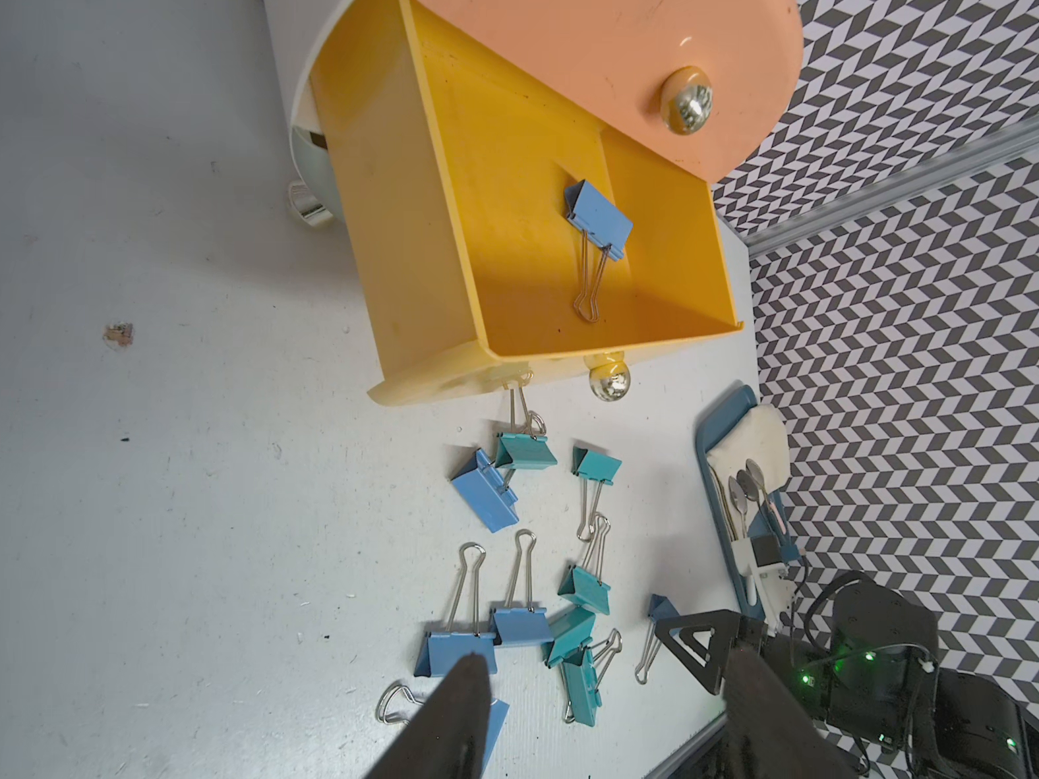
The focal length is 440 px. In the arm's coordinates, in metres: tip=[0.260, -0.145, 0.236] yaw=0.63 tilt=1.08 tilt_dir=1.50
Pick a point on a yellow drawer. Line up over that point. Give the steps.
Yellow drawer: pixel (459, 145)
Where the gripper would land: (265, 593)
Error right in the image ~ 0.025 m
Error up in the image ~ 0.218 m
Image right, in the arm's axes = (cos(yaw), sin(yaw)) = (cos(0.63), sin(0.63)) = (0.808, 0.589)
Image up, in the arm's axes = (-sin(yaw), cos(yaw)) = (-0.589, 0.808)
Move = error right * image right + error up * image up = 0.025 * (0.808, 0.589) + 0.218 * (-0.589, 0.808) = (-0.108, 0.191) m
Target = tip + move = (0.260, -0.145) + (-0.108, 0.191) = (0.152, 0.046) m
Distance to move = sqrt((-0.108)**2 + 0.191**2) = 0.219 m
Lined up before the move (within 0.02 m)? 0.219 >= 0.02, so no
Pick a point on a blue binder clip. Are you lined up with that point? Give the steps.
Blue binder clip: pixel (445, 645)
Where the gripper would land: (265, 593)
Error right in the image ~ 0.103 m
Error up in the image ~ -0.037 m
Image right, in the arm's axes = (cos(yaw), sin(yaw)) = (cos(0.63), sin(0.63)) = (0.808, 0.589)
Image up, in the arm's axes = (-sin(yaw), cos(yaw)) = (-0.589, 0.808)
Move = error right * image right + error up * image up = 0.103 * (0.808, 0.589) + (-0.037) * (-0.589, 0.808) = (0.105, 0.031) m
Target = tip + move = (0.260, -0.145) + (0.105, 0.031) = (0.365, -0.114) m
Distance to move = sqrt(0.105**2 + 0.031**2) = 0.109 m
Lined up (within 0.02 m)? 0.109 >= 0.02, so no
